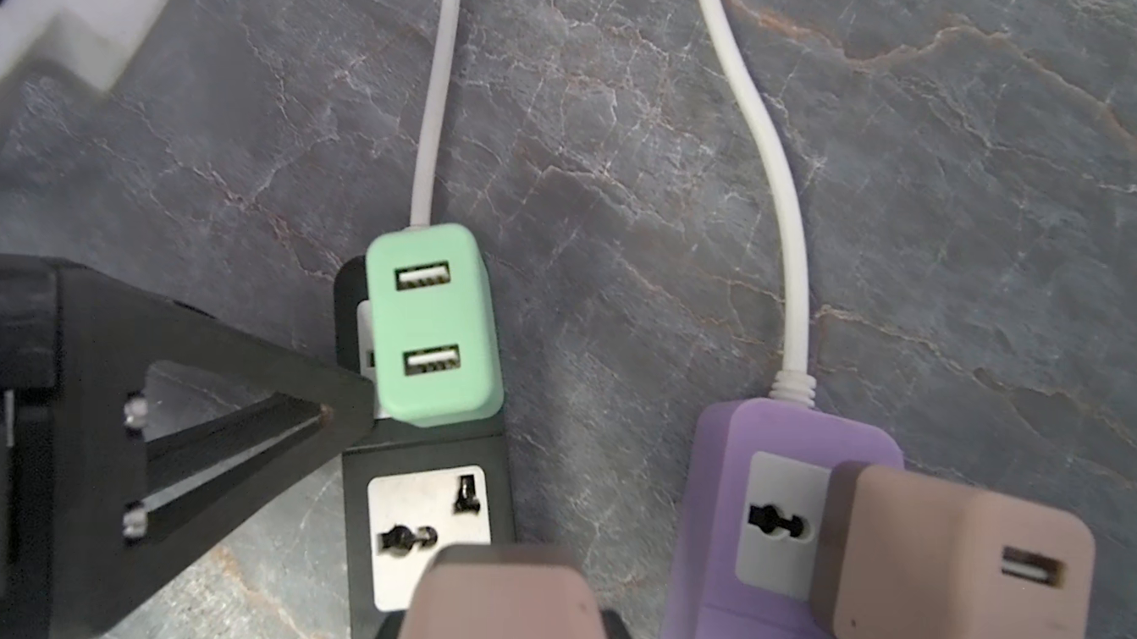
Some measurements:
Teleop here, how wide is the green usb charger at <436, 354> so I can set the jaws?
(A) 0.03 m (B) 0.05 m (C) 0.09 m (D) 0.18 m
A
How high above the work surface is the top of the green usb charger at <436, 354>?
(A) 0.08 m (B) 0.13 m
A
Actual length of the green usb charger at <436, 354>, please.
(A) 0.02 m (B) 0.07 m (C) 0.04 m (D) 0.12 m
C
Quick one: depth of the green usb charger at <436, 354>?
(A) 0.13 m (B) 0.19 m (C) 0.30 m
A
